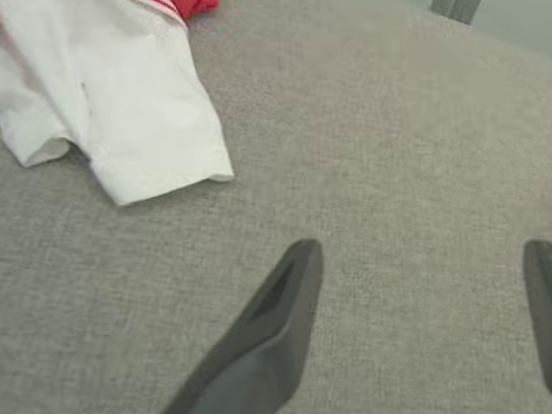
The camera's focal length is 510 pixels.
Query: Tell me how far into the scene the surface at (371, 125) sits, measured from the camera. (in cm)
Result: It's 26.4 centimeters away.
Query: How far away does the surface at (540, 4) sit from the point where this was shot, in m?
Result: It's about 0.697 meters away.
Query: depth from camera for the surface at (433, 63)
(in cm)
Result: About 33.3 centimeters.
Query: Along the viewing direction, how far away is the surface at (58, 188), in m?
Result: That's 0.203 meters.
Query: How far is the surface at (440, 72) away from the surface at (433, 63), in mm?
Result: About 13 millimeters, straight-line.
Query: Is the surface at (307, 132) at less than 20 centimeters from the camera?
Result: no
